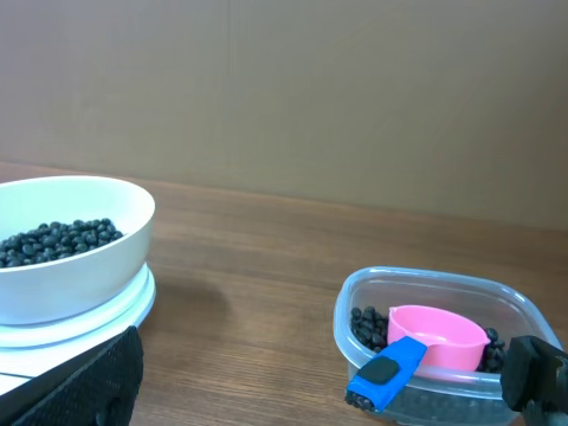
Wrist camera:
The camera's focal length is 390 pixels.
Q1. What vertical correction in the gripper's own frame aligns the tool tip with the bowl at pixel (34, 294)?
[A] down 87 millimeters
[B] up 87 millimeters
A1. [A]

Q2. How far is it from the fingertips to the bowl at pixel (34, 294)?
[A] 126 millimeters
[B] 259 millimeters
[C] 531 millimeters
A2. [B]

